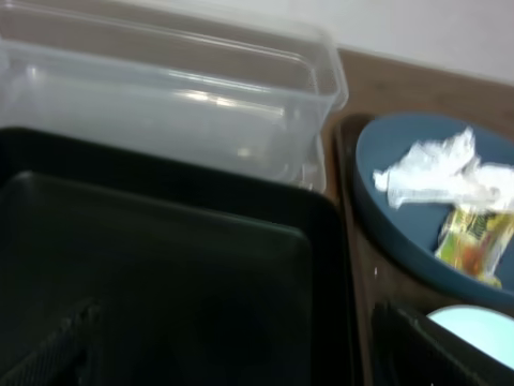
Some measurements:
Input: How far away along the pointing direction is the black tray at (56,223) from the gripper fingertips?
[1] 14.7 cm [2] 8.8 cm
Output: [1] 14.7 cm
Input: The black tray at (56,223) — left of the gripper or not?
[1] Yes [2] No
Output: [1] Yes
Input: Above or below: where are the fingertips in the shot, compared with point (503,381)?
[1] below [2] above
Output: [2] above
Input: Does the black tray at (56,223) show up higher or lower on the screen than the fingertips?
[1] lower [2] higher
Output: [2] higher
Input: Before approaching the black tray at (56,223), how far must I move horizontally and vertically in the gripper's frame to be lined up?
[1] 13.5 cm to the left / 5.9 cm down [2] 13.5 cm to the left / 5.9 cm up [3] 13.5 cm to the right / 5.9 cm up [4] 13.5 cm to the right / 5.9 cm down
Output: [1] 13.5 cm to the left / 5.9 cm down
